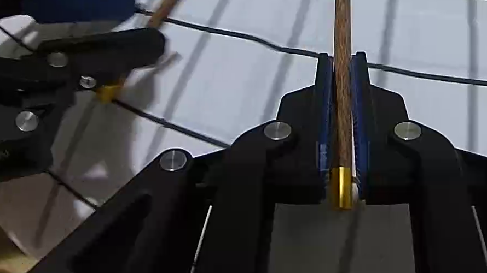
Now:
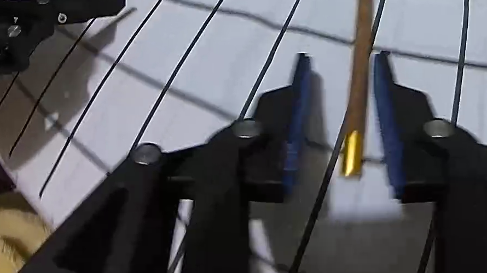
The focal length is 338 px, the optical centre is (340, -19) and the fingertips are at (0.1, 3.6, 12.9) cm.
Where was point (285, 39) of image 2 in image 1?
[288, 62]
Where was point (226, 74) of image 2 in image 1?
[231, 105]
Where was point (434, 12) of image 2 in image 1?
[433, 27]
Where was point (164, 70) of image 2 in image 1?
[158, 102]
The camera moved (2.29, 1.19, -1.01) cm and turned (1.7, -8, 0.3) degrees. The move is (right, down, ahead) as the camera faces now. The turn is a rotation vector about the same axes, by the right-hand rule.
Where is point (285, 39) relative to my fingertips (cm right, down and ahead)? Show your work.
Same point in image 1: (288, 62)
Lens distortion: small
Without the rotation = (288, 62) rotated by (-1.7, 8, -0.3) degrees = (336, 72)
Shift in x = 336 - 285 = 51 px
Pixels from centre = 336 - 340 = -4 px
Depth = (focal length · move right - pixels from centre · move ahead) / shift = (338 · 2.29 - (-4) · (-1.01)) / 51 = (774.02 - 4.04) / 51 = 769.98 / 51 = 15.1 cm
Right of the camera = (x - centre x) · depth / focal length = (285 - 340) · 15.1 / 338 = -2.5 cm
Down from the camera = (y - centre y) · depth / focal length = (39 - (-19)) · 15.1 / 338 = 2.6 cm
From the fingertips = (right, down, depth) - fingertips = (-2.5, 2.6, 15.1) - (0.1, 3.6, 12.9) = (-2.6, -1.0, 2.2) cm
Between the fingers? no
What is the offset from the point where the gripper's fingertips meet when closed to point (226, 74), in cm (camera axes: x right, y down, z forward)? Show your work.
Same point in image 1: (231, 105)
Lens distortion: noticeable, but triangulation still works here
Without the rotation = (231, 105) rotated by (-1.7, 8, -0.3) degrees = (281, 112)
Shift in x = 281 - 226 = 55 px
Pixels from centre = 281 - 340 = -59 px
Depth = (focal length · move right - pixels from centre · move ahead) / shift = (338 · 2.29 - (-59) · (-1.01)) / 55 = (774.02 - 59.59) / 55 = 714.43 / 55 = 13.0 cm
Right of the camera ≈ -4.7 cm
Down from the camera ≈ 3.8 cm
From the fingertips = (right, down, depth) - fingertips = (-4.7, 3.8, 13.0) - (0.1, 3.6, 12.9) = (-4.8, 0.2, 0.1) cm
Between the fingers? maybe
